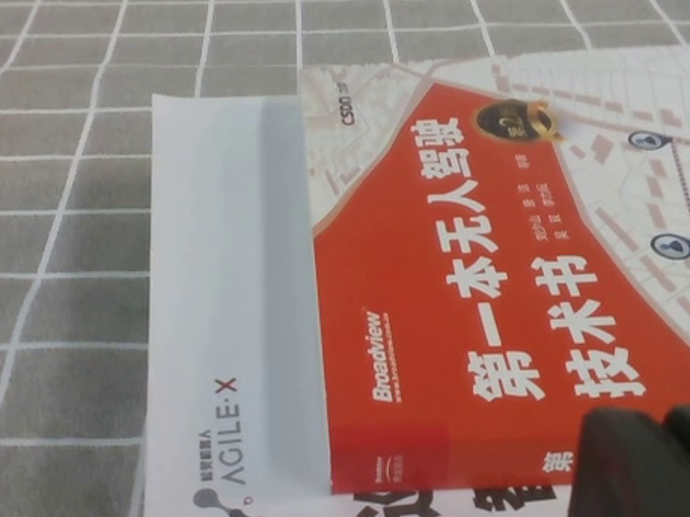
### What's the range from the camera to pixel (657, 181)? Report lengths in cm.
28.7 cm

### depth from camera for pixel (163, 371)
Report lengths in cm.
25.4 cm

### I want the one farther from the camera, pixel (564, 445) or pixel (85, 101).
Pixel (85, 101)

